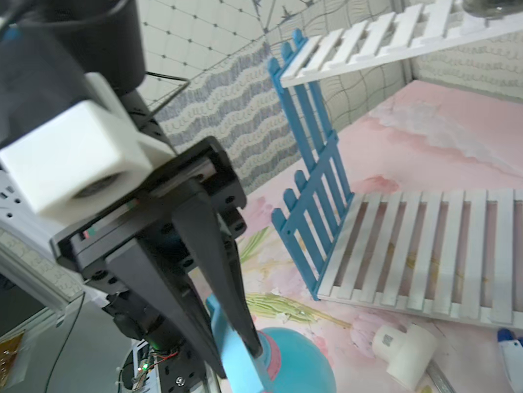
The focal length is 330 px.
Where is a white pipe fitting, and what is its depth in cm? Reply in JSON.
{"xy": [404, 351], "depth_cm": 36.8}
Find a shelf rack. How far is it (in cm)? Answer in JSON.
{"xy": [428, 250], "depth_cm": 46.5}
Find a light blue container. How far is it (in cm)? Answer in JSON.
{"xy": [297, 382], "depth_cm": 18.9}
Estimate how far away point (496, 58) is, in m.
0.652
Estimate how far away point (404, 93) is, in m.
0.812
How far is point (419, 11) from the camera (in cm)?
35.3
